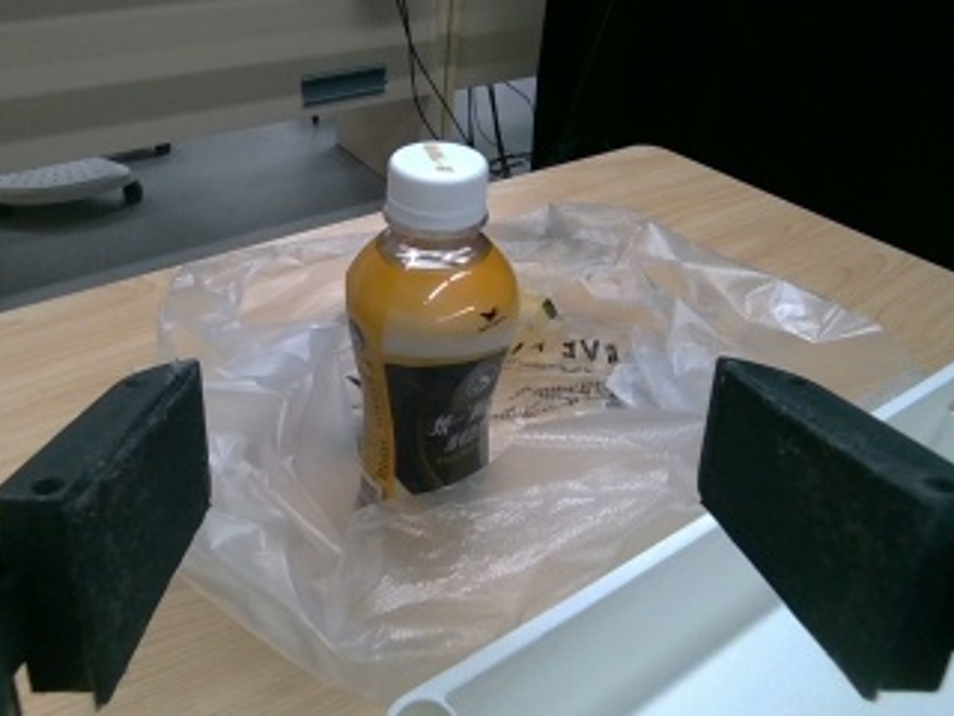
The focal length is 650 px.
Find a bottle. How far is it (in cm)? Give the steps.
Location: (433, 317)
Endpoints: (350, 325), (517, 314)
Apparent span = √((517 - 350)² + (325 - 314)²) = 167 px
Real span ≈ 5.4 cm
Depth = focal length · real span / apparent span = 650 · 5.4 / 167 = 21.0 cm
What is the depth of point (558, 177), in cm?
57.7
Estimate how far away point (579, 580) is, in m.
0.180
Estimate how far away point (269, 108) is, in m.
1.420
